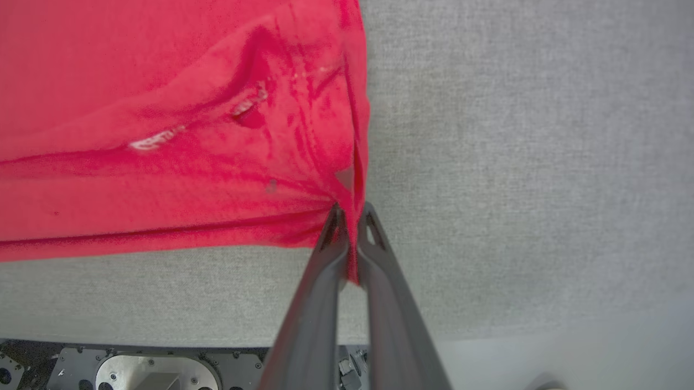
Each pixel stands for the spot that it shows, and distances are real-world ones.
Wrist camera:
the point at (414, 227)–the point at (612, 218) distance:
11.2cm
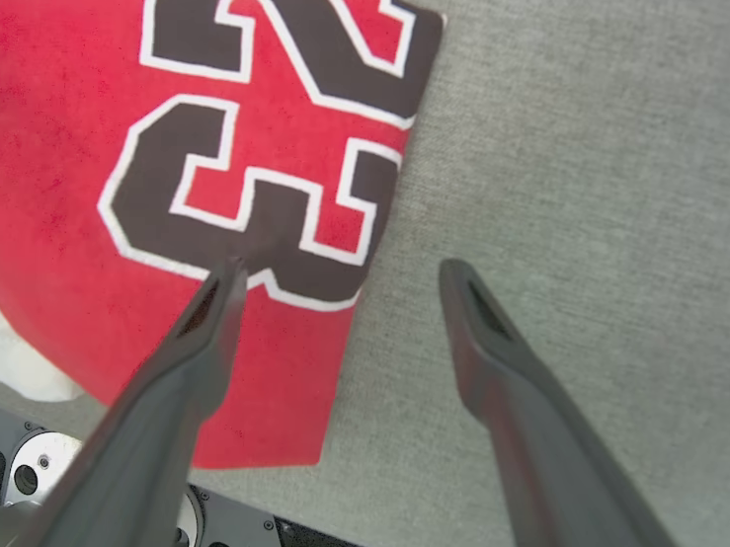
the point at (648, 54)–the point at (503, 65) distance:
3.8cm
